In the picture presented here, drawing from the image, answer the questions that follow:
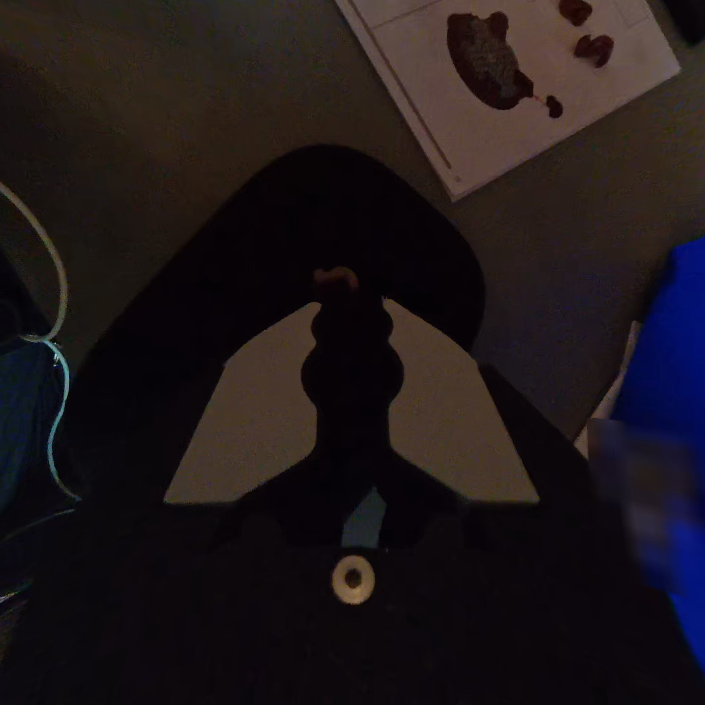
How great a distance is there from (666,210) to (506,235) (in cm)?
10.4

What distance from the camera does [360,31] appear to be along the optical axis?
0.173 metres

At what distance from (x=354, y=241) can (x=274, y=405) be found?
0.099 m

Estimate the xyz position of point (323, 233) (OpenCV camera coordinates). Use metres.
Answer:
(-0.013, -0.053, 0.156)

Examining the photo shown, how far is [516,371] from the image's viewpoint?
0.185m

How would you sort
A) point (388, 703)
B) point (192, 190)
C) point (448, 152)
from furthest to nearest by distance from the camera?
point (448, 152)
point (192, 190)
point (388, 703)

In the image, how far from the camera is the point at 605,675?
0.043 m

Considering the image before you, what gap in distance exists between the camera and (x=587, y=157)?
0.194 meters

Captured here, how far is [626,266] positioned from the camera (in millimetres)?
197

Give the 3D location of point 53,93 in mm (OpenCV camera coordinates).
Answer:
(-130, -113, 150)

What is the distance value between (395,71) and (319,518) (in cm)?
21.8

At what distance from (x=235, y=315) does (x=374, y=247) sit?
0.222ft

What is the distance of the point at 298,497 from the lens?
0.242 feet

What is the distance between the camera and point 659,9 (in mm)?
203

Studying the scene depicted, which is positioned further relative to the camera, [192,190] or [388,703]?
[192,190]

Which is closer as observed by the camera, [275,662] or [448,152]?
[275,662]

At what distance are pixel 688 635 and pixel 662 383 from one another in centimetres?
9.5

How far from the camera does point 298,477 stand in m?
0.070

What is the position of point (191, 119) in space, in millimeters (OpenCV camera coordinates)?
(-75, -108, 160)

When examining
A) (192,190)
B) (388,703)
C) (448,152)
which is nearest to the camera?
(388,703)

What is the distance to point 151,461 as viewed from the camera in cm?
7.1

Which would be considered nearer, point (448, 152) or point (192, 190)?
point (192, 190)

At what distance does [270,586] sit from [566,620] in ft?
0.127
